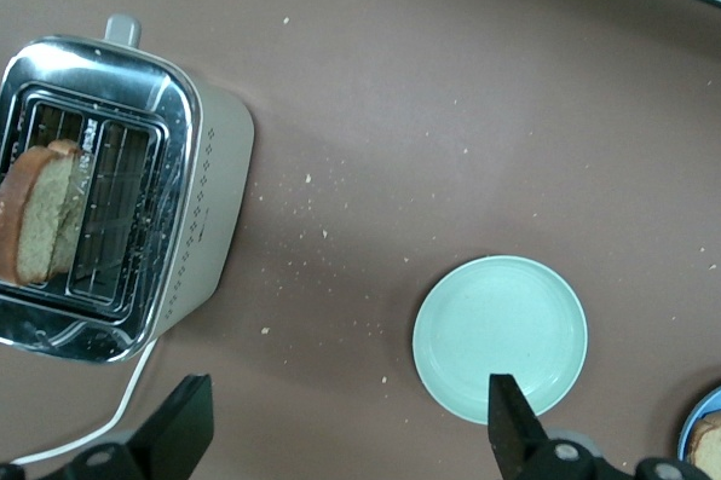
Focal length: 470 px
Which side should the toaster at x=166, y=136 be moved toward, right or left in this photo, to come in line with the gripper?
[A] left
[B] right
B
Select up or down. In the frame, which way is the toaster at x=166, y=136 from the plate at x=502, y=316?
[A] up
[B] down
A
The plate at x=502, y=316: which way does the toaster at x=166, y=136 have to move to get there, right or left?
[A] left
[B] right
B
